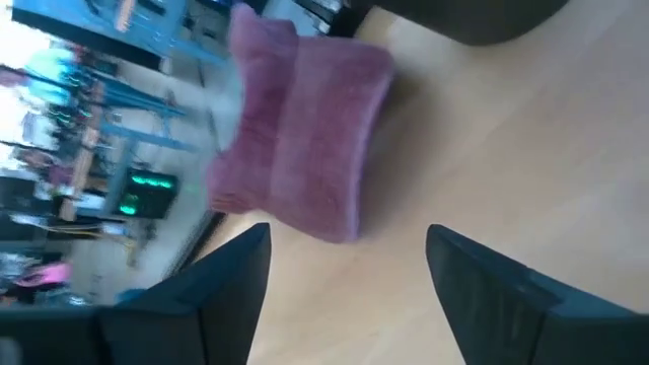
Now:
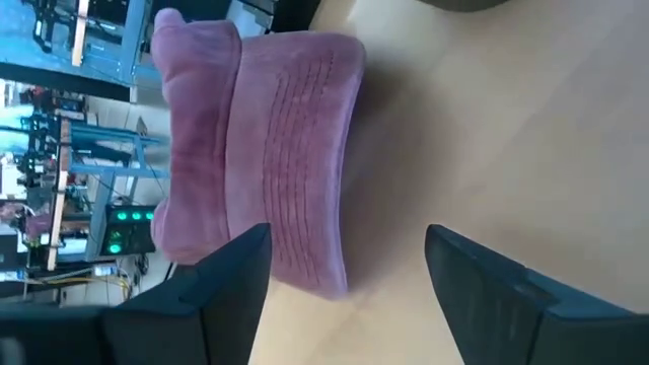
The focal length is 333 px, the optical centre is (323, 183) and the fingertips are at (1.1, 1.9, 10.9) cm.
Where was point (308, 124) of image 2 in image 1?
[348, 108]
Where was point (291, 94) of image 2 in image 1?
[338, 86]
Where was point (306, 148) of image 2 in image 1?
[344, 124]
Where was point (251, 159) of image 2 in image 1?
[301, 127]
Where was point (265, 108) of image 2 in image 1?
[317, 93]
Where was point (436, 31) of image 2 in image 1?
[450, 56]
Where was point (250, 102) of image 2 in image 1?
[306, 87]
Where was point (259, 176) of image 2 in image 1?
[306, 141]
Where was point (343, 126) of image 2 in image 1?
[374, 112]
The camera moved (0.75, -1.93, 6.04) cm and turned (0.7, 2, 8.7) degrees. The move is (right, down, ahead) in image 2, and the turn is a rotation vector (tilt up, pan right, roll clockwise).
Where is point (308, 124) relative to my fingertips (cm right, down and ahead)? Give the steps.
Same point in image 1: (348, 108)
Lens distortion: small
With the camera's turn undone = (348, 108) rotated by (-0.7, -2, -8.7) degrees = (325, 110)
Parallax in x = 325 - 308 = 17 px
Pixels from centre = 325 - 323 = 2 px
Depth = (focal length * move right - pixels from centre * move ahead) / parallax = (333 * 0.75 - 2 * 6.04) / 17 = (249.75 - 12.08) / 17 = 237.67 / 17 = 14.0 cm
Right of the camera = (x - centre x) * depth / focal length = (308 - 323) * 14.0 / 333 = -0.6 cm
Down from the camera = (y - centre y) * depth / focal length = (124 - 183) * 14.0 / 333 = -2.5 cm
Offset = (right, down, depth) - fingertips = (-0.6, -2.5, 14.0) - (1.1, 1.9, 10.9) = (-1.7, -4.4, 3.1) cm
Between the fingers? no
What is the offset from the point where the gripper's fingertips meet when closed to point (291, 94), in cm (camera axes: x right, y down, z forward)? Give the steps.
Same point in image 1: (338, 86)
Lens distortion: small
With the camera's turn undone = (338, 86) rotated by (-0.7, -2, -8.7) degrees = (312, 90)
Parallax in x = 312 - 291 = 21 px
Pixels from centre = 312 - 323 = -11 px
Depth = (focal length * move right - pixels from centre * move ahead) / parallax = (333 * 0.75 - (-11) * 6.04) / 21 = (249.75 - (-66.44)) / 21 = 316.19 / 21 = 15.1 cm
Right of the camera = (x - centre x) * depth / focal length = (291 - 323) * 15.1 / 333 = -1.5 cm
Down from the camera = (y - centre y) * depth / focal length = (94 - 183) * 15.1 / 333 = -4.0 cm
Offset = (right, down, depth) - fingertips = (-1.5, -4.0, 15.1) - (1.1, 1.9, 10.9) = (-2.6, -5.9, 4.2) cm
Between the fingers? no
